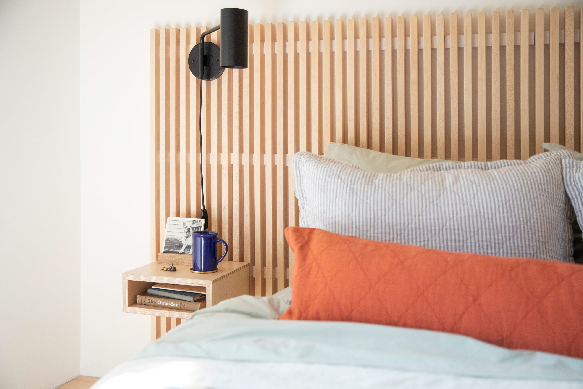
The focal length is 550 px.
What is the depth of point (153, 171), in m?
1.79
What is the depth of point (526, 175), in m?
1.18
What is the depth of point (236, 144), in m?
1.73
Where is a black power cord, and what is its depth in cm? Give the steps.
Location: (204, 209)
Edges: (200, 80), (205, 230)
Span in pixels = √((205 - 200)² + (230 - 80)²) = 150 px
Physical span ≈ 46.1 cm
Distance from the camera = focal length · physical span / span in pixels = 550 · 46.1 / 150 = 169.0 cm
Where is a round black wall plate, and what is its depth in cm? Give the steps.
Location: (208, 62)
Edges: (199, 43), (213, 79)
Span in pixels = √((213 - 199)² + (79 - 43)²) = 39 px
Physical span ≈ 12.1 cm
Distance from the camera = focal length · physical span / span in pixels = 550 · 12.1 / 39 = 170.6 cm
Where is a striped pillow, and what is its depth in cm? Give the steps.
Location: (443, 205)
Edges: (297, 195), (572, 212)
Span in pixels = √((572 - 297)² + (212 - 195)²) = 276 px
Physical span ≈ 58.2 cm
Distance from the camera = focal length · physical span / span in pixels = 550 · 58.2 / 276 = 116.0 cm
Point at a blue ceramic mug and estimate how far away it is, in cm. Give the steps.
Location: (206, 251)
Edges: (204, 272), (208, 231)
Span in pixels = √((208 - 204)² + (272 - 231)²) = 41 px
Physical span ≈ 11.8 cm
Distance from the camera = focal length · physical span / span in pixels = 550 · 11.8 / 41 = 158.3 cm
